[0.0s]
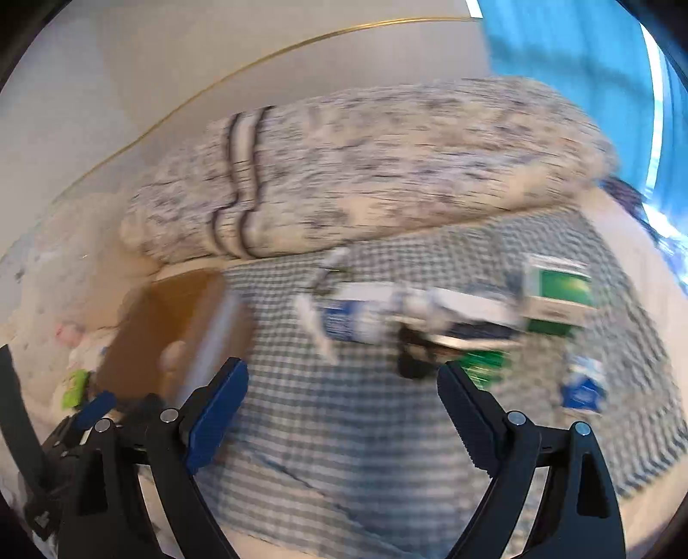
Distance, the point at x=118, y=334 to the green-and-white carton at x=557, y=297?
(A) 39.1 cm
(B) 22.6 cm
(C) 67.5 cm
C

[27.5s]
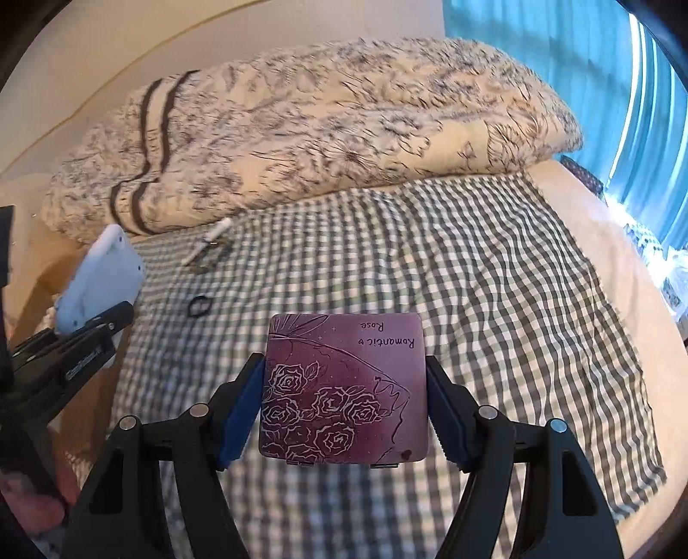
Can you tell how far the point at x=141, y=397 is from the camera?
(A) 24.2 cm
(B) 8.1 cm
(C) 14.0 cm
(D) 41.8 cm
A

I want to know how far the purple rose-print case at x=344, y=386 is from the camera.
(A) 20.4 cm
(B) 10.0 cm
B

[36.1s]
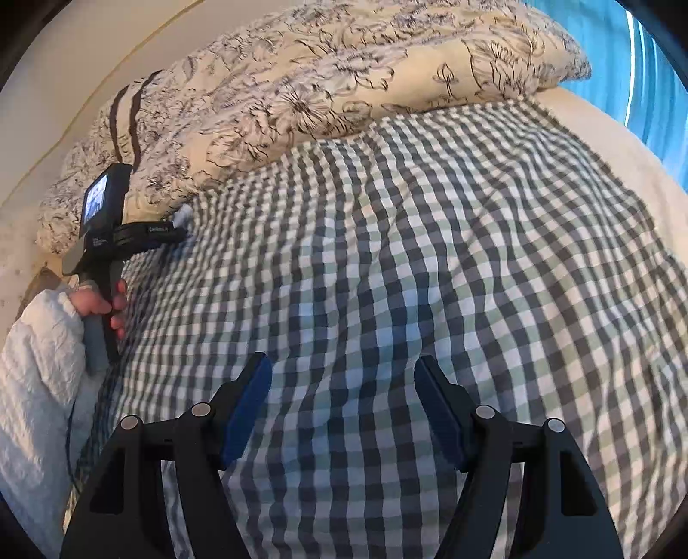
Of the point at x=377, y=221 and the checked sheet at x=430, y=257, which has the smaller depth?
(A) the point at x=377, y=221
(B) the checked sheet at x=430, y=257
B

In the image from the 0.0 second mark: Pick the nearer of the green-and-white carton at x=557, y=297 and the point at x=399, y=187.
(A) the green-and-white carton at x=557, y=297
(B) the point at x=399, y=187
A

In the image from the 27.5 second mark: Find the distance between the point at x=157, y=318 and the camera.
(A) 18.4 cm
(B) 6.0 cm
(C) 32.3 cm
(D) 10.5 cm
C

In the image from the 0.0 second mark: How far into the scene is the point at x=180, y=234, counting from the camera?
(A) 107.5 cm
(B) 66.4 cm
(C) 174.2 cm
B

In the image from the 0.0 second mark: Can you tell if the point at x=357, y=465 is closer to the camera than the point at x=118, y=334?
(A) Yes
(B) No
A

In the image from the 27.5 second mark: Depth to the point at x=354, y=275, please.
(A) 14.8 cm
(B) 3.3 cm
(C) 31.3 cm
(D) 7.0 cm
C

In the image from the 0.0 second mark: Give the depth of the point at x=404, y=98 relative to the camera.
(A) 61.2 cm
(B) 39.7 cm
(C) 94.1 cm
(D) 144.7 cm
A

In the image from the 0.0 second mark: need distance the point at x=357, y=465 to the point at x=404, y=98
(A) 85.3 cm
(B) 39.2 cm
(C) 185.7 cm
A

